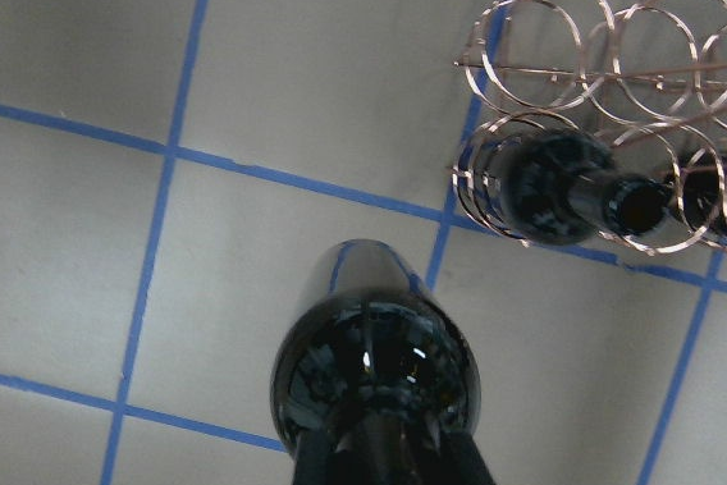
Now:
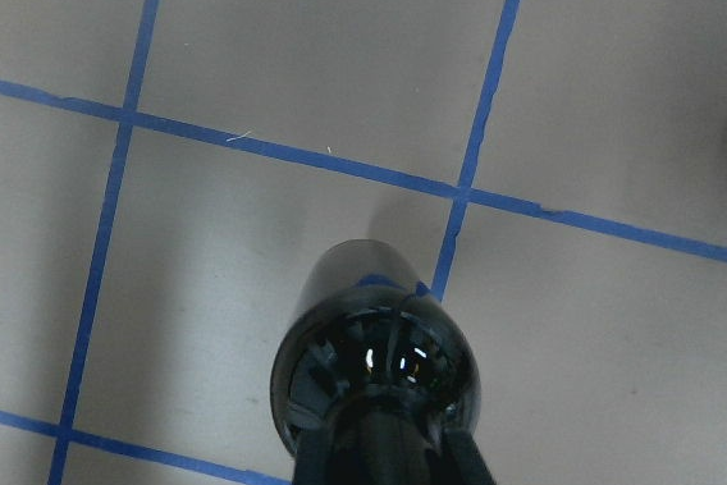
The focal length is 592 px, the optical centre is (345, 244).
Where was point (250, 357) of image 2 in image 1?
[8, 283]
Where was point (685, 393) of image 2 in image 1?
hidden
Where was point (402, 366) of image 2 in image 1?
moved
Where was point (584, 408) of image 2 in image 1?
[275, 324]
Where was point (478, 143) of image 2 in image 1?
[181, 110]
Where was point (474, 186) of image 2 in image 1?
[180, 144]
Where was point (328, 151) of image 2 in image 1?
[62, 115]
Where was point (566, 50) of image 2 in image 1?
[249, 34]
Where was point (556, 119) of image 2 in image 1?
[243, 91]
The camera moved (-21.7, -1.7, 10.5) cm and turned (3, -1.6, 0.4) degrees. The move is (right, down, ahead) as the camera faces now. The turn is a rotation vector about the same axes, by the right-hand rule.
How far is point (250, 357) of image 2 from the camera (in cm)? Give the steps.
Same point in image 1: (8, 283)
Lens distortion: small
Corrected for the turn = (8, 283) rotated by (-3, 1.6, -0.4) degrees = (28, 316)
Disparity in x = 28 - 250 = -222 px
Pixels from centre = 28 - 345 = -317 px
Depth = (focal length * move right - pixels from centre * move ahead) / disparity = (592 * (-21.7) - (-317) * 10.5) / (-222) = (-12846.4 - (-3328.5)) / (-222) = -9517.9 / (-222) = 42.9 cm
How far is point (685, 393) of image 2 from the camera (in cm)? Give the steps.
Same point in image 1: hidden, so can't triangulate
Depth by eye ≈ 41.7 cm
